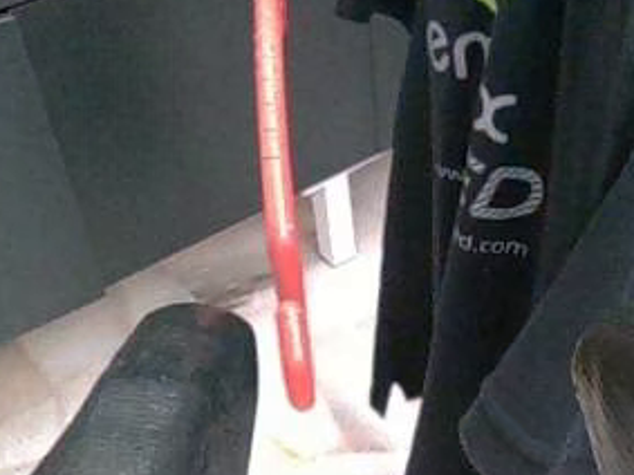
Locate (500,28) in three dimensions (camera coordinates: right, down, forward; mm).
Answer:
(82, -93, 404)

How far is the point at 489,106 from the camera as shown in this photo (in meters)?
0.430

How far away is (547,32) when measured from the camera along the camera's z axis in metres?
0.397

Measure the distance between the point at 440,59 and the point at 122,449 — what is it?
42.1cm

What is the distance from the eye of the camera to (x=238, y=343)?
9.2cm

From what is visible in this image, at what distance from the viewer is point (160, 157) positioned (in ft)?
3.052

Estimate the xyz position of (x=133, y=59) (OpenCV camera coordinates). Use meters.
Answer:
(-0.171, -0.166, 0.865)

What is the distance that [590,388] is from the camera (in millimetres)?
99

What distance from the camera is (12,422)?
1.121m

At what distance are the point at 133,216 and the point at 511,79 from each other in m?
0.603

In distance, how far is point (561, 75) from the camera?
1.296ft

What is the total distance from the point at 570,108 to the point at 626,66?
0.118 feet

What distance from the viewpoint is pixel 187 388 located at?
75mm

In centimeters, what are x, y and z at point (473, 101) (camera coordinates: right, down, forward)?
(8.1, -6.9, 46.3)

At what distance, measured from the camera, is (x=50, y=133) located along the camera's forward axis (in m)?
0.852
